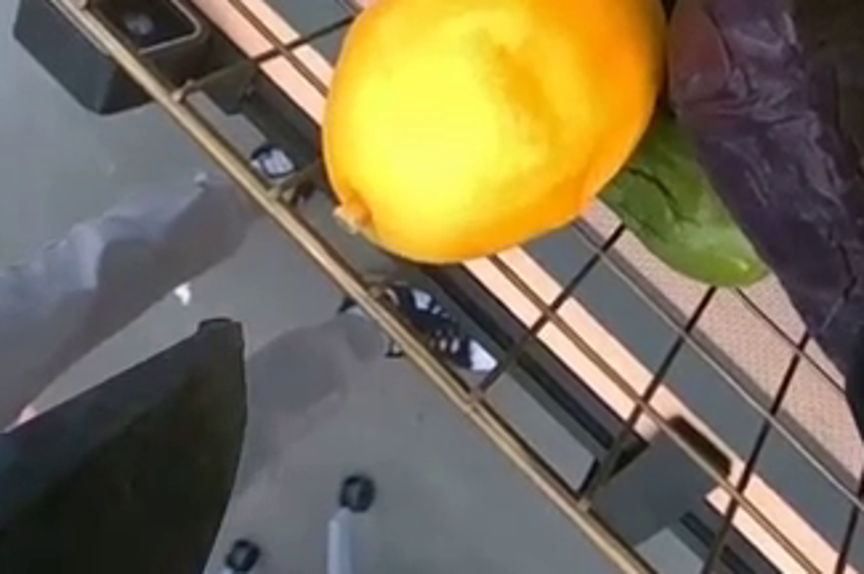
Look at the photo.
Question: Assuming the camera doesn't move, which way should the eggplant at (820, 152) be pushed sideways so it sits in the horizontal centre of the image?
A. left B. right
Answer: A. left

Question: Along the gripper's pointing axis, does a displacement of 60 millimeters bring the fingertips beyond the plane level with the eggplant?
A. No B. Yes
Answer: B. Yes

